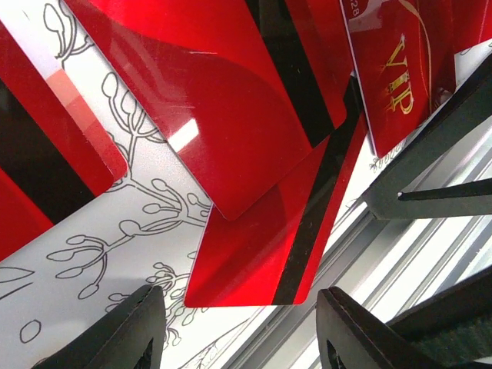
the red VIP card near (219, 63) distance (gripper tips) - 66 mm
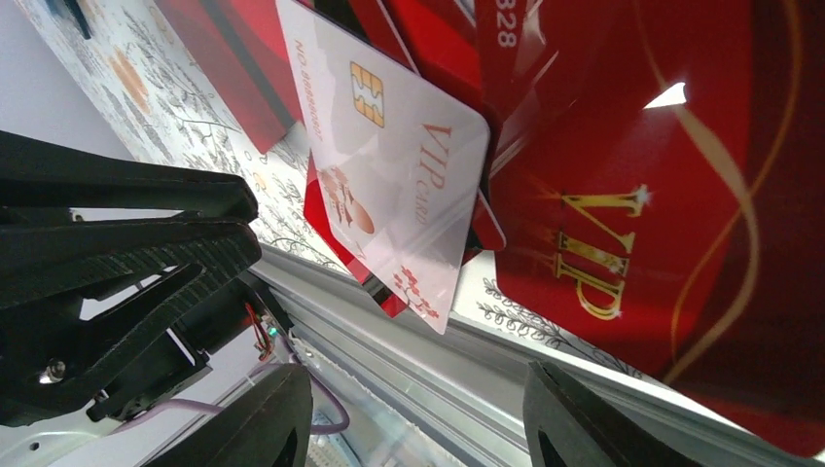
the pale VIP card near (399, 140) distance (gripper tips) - 55 mm
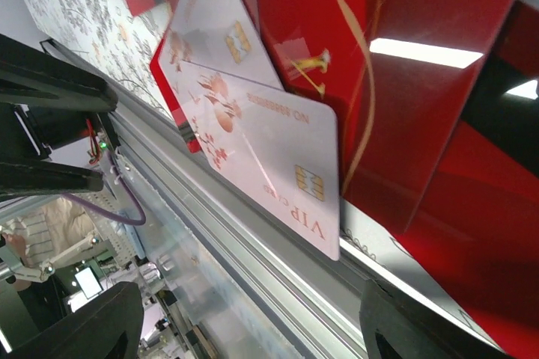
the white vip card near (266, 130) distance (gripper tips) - 51 mm
